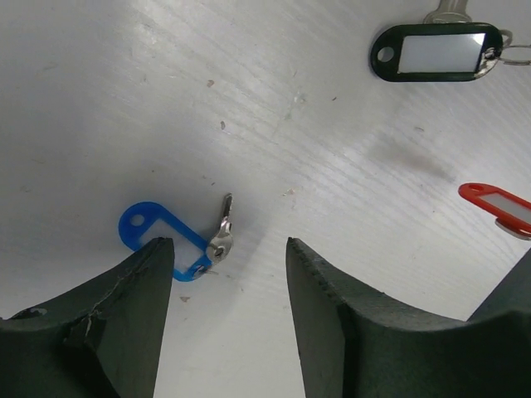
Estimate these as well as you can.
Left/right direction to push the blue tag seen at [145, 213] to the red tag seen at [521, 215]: right.
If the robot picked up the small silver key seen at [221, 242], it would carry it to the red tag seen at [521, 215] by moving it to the right in the frame.
